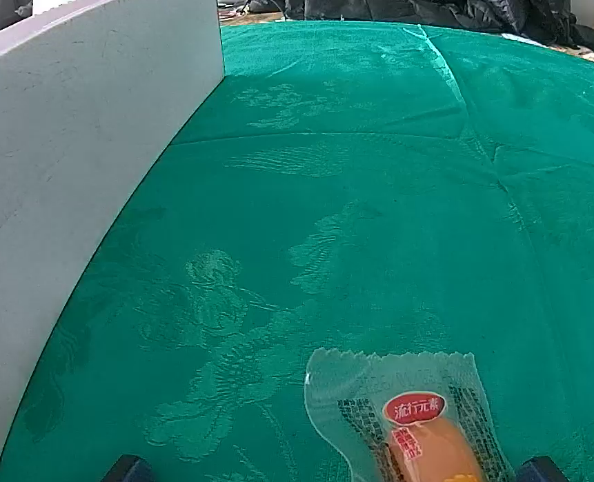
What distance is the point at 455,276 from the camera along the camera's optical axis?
0.151 meters

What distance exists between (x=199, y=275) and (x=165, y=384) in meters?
0.047

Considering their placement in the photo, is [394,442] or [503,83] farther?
[503,83]

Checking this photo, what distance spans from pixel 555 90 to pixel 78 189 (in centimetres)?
37.2

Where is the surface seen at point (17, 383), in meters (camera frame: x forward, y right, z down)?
(0.123, -0.102, 0.044)

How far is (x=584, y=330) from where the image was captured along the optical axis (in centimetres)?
12.8

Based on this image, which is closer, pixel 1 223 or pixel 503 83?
pixel 1 223

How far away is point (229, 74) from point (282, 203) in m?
0.200

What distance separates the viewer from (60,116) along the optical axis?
0.482 ft

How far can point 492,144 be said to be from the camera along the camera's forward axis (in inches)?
9.05

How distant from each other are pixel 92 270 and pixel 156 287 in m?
0.037

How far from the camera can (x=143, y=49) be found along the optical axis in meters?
0.204

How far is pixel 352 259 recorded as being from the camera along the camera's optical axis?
16.0 cm

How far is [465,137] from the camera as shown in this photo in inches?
9.26

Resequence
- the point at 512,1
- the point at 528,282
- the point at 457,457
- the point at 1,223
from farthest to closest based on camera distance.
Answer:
the point at 512,1 > the point at 528,282 > the point at 1,223 > the point at 457,457

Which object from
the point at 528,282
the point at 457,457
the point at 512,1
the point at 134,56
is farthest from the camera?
the point at 512,1

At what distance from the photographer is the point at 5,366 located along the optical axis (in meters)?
0.118

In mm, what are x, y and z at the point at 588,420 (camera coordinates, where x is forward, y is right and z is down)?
(102, 92, 52)

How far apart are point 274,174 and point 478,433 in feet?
0.491

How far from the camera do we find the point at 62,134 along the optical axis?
0.150m

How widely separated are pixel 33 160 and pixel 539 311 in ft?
0.634

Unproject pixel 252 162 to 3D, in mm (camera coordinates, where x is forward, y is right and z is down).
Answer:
(220, -23, -42)

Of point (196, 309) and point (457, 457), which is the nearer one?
point (457, 457)
